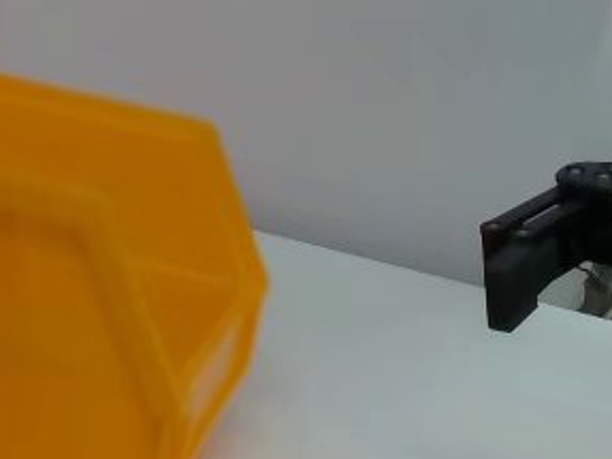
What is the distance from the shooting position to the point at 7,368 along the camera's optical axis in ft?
1.293

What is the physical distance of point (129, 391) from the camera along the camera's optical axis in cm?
40.6

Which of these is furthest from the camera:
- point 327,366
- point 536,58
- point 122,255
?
point 536,58

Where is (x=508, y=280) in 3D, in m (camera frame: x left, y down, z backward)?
(-0.061, 0.015, -0.389)

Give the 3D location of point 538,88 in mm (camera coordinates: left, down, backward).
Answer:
(-144, -87, -798)

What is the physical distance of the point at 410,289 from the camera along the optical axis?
763 millimetres

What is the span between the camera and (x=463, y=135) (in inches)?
31.97

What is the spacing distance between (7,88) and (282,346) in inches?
7.72

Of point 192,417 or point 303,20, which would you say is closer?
point 192,417

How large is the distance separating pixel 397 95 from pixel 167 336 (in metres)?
0.355

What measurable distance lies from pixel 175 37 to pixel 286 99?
82mm

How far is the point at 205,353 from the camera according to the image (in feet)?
1.486

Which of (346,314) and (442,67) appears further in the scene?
(442,67)

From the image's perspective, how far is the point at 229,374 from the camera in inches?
19.55

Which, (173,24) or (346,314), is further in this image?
(173,24)

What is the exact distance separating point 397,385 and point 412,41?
27.0 cm

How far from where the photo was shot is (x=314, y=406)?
573mm

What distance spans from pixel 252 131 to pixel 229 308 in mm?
359

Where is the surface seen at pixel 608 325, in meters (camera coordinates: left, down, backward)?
(-0.180, 0.057, -0.772)

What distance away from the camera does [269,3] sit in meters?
0.817

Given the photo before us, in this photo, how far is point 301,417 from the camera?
0.561m

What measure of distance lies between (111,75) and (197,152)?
1.202 ft

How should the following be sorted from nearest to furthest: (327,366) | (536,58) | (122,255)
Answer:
(122,255) < (327,366) < (536,58)
